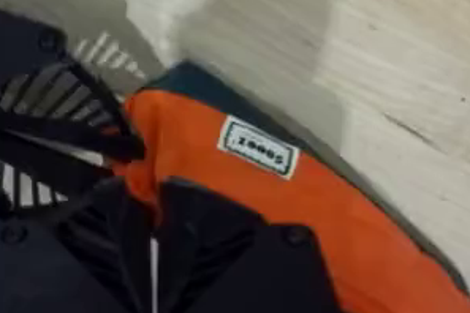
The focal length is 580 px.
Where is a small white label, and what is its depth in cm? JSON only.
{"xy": [244, 141], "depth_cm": 26.1}
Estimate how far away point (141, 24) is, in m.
0.298
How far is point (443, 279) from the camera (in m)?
0.285
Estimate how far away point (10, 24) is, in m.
0.197
